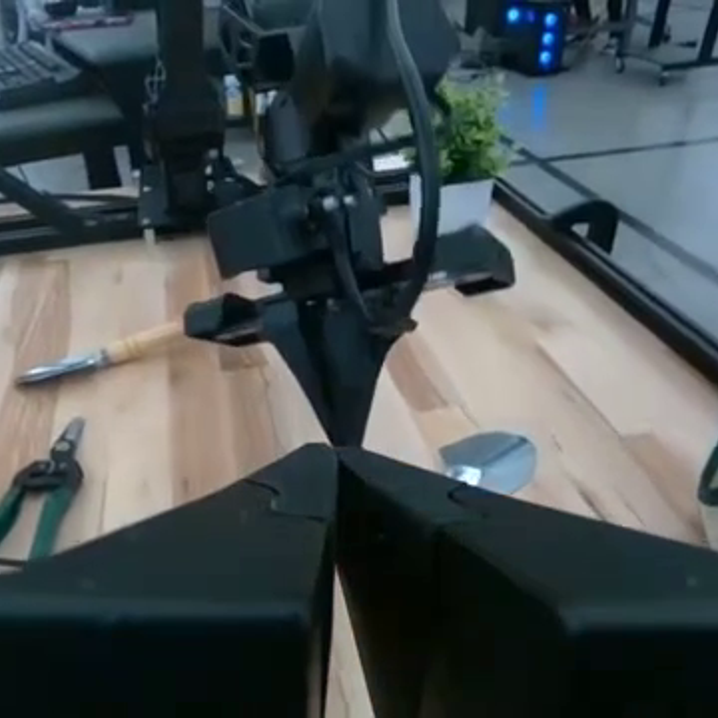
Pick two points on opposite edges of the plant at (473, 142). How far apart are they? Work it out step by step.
Physical span ≈ 8.8 cm
Edges: (467, 86), (478, 179)
Span in the image = √((478 - 467)² + (179 - 86)²) = 94 px
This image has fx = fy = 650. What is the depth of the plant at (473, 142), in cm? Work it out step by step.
Depth = focal length × physical span / span in the image = 650 × 8.8 / 94 = 60.9 cm
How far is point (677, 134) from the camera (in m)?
3.216
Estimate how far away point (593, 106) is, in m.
3.654
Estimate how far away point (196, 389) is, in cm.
51.5
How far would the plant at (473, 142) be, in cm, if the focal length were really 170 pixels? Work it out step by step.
Depth = focal length × physical span / span in the image = 170 × 8.8 / 94 = 15.9 cm
